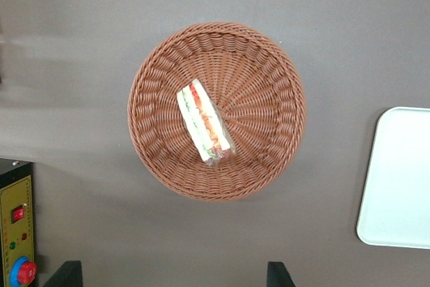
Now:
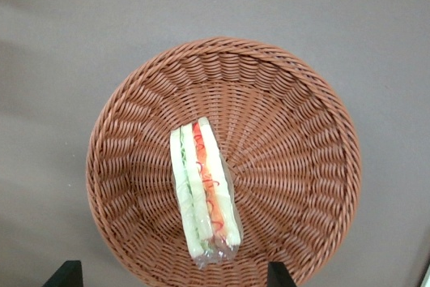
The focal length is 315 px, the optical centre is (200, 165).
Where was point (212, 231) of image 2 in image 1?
[212, 144]
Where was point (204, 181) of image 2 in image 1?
[203, 117]
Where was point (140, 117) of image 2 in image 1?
[155, 89]
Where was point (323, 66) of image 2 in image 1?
[269, 25]
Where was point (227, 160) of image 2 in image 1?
[217, 103]
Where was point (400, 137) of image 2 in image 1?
[333, 61]
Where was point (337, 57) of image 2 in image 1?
[277, 16]
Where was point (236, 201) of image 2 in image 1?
[229, 130]
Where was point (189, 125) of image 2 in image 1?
[187, 86]
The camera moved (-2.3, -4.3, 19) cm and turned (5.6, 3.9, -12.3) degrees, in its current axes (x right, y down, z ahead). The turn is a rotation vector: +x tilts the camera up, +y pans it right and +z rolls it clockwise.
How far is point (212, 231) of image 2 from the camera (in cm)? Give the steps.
Match in image 1: (212, 144)
Lens distortion: small
Corrected for the turn = (212, 144) rotated by (-5.6, -3.9, 12.3) degrees = (192, 175)
Parallax in y = 175 − 231 = -56 px
Pixels from centre = 175 − 165 = 10 px
Depth = (focal length × move down − pixels from centre × move ahead) / parallax = (315 × (-4.3) − 10 × 19) / (-56) = (-1354.5 − 190) / (-56) = -1544.5 / (-56) = 27.6 cm
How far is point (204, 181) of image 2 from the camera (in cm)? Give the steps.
Match in image 1: (203, 117)
Lens distortion: small
Corrected for the turn = (203, 117) rotated by (-5.6, -3.9, 12.3) degrees = (189, 147)
Parallax in y = 147 − 181 = -34 px
Pixels from centre = 147 − 165 = -18 px
Depth = (focal length × move down − pixels from centre × move ahead) / parallax = (315 × (-4.3) − (-18) × 19) / (-34) = (-1354.5 − (-342)) / (-34) = -1012.5 / (-34) = 29.8 cm
